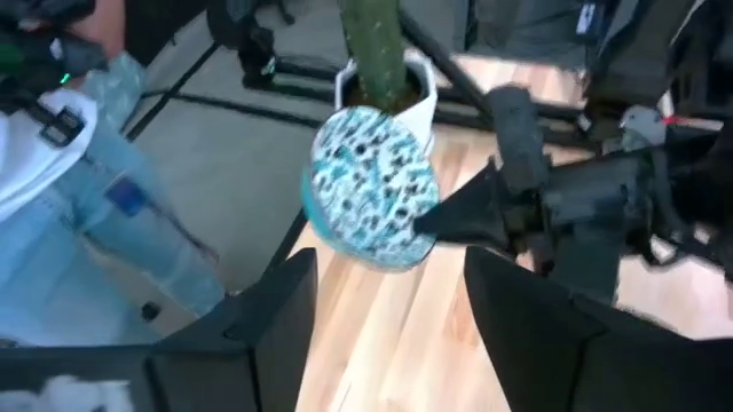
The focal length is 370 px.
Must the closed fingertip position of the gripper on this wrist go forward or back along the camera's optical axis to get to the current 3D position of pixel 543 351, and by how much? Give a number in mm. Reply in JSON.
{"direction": "back", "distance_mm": 39}

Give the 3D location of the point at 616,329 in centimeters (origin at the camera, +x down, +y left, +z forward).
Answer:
(2.0, -4.1, 6.0)

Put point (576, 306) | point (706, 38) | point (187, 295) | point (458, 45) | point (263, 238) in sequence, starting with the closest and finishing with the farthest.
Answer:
point (576, 306)
point (706, 38)
point (187, 295)
point (263, 238)
point (458, 45)

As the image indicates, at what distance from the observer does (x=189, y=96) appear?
7.155 ft

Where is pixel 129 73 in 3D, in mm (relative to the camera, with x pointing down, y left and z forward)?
(-733, 1316, 2068)

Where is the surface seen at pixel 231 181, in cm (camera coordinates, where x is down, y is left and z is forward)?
(-10.9, 62.6, 175.6)

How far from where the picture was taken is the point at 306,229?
21.67 inches

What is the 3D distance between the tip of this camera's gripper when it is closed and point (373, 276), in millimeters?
391

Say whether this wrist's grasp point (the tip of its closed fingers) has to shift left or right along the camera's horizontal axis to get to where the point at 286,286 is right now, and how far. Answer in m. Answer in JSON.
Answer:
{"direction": "left", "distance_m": 0.027}

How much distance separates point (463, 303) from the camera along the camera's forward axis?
45.5 centimetres

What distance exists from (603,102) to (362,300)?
406 millimetres

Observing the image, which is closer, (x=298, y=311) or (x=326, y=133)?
(x=298, y=311)

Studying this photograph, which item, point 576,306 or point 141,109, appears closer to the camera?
point 576,306

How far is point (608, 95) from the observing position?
0.449m

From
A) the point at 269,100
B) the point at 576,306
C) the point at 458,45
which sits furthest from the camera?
the point at 269,100

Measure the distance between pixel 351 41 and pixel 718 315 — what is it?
1.670 feet

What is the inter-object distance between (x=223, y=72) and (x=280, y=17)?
64.2 cm

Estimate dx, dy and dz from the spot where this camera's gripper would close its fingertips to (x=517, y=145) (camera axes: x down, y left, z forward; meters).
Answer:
(-0.047, -0.064, 0.072)

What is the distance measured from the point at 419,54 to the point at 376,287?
0.328 meters

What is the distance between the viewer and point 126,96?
2055 mm

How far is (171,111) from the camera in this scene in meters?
2.134

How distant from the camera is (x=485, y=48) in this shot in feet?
5.852

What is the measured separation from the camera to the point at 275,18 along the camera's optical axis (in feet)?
8.548

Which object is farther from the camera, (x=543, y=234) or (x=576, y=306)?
(x=543, y=234)

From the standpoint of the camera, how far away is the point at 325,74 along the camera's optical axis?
2.382 feet

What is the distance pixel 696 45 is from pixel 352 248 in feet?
0.769

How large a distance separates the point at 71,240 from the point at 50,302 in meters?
0.112
